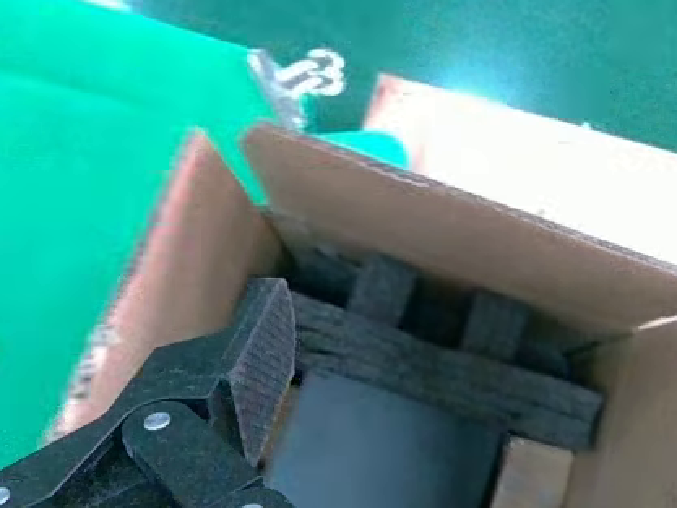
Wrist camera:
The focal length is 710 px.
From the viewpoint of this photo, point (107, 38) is 586 millimeters away.
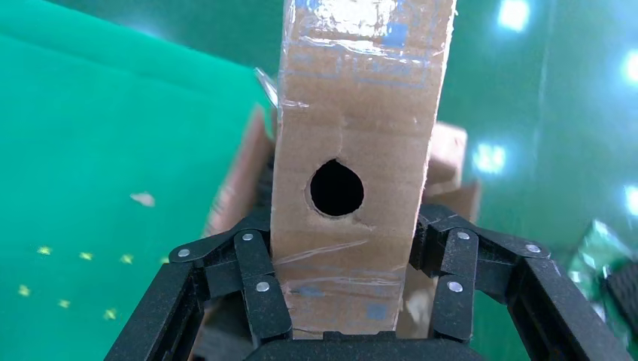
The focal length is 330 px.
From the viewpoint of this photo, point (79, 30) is 553 millimeters away.
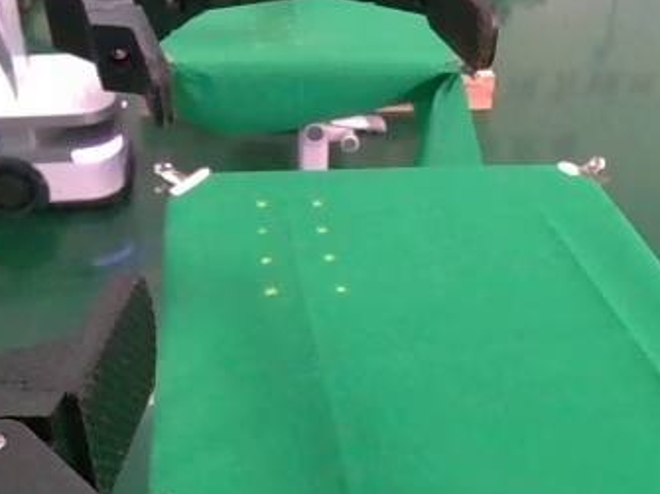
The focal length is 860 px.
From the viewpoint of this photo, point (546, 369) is 842 millimeters away.
